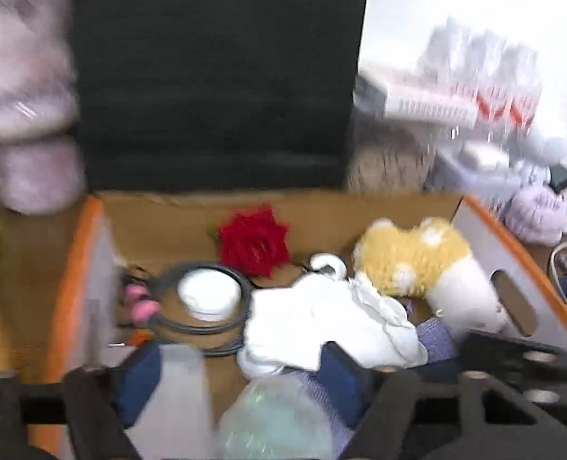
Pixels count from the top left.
Operator: Say the depth of the white disc at (208, 289). Give it in cm.
Robot: 29.5 cm
Operator: Depth of the black paper bag at (219, 37) from the viewer (cm)?
Robot: 31.2 cm
Operator: closest to cam between the orange-rimmed cardboard box at (75, 274) and the crumpled white cloth at (323, 318)?
Robot: the orange-rimmed cardboard box
Operator: How far back from the lens is the purple vase at (20, 92) (cm)?
Robot: 28.7 cm
